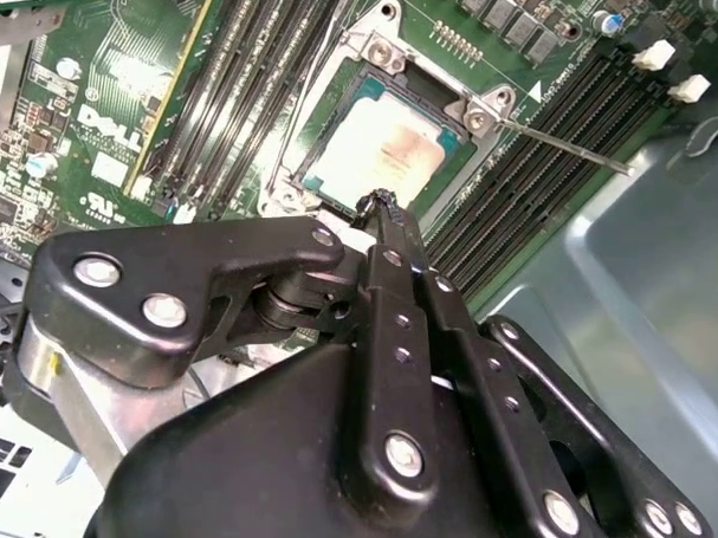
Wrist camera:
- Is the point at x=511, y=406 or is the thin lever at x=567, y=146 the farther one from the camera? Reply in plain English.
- Looks like the thin lever at x=567, y=146.
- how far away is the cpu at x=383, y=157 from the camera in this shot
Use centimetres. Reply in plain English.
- The depth is 19.1 cm.
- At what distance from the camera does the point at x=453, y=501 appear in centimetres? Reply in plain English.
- Close to 7.0 cm.
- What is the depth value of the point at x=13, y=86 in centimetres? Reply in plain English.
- I'd estimate 17.7 cm.
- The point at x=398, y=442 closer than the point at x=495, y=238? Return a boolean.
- True
